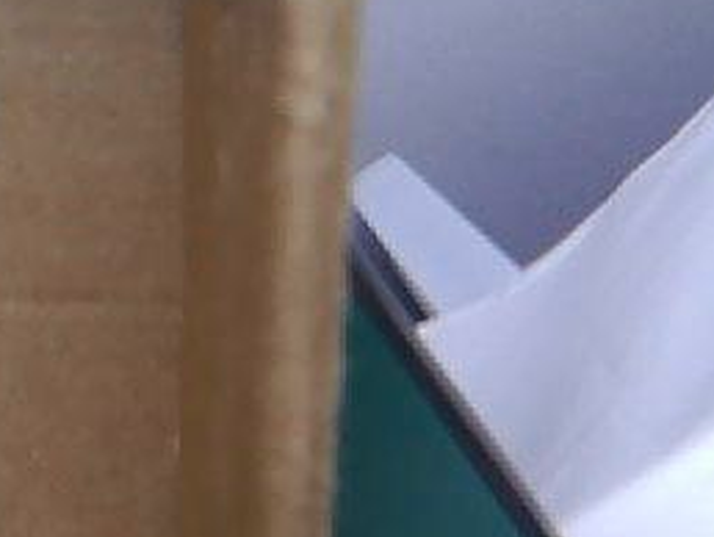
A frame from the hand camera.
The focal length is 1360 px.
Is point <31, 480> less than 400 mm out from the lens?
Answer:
Yes
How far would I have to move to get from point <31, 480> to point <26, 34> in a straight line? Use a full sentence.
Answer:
A string stretched from point <31, 480> to point <26, 34> would measure 56 mm.
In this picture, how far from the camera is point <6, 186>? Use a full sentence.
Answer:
Looking through the camera, point <6, 186> is about 163 mm away.
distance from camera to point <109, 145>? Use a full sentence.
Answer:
Point <109, 145> sits 163 mm from the camera.
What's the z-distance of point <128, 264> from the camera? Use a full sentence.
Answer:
Judging by eye, point <128, 264> is 166 mm from the camera.
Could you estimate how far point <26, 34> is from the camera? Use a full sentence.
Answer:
The camera sees point <26, 34> at a depth of 159 mm.
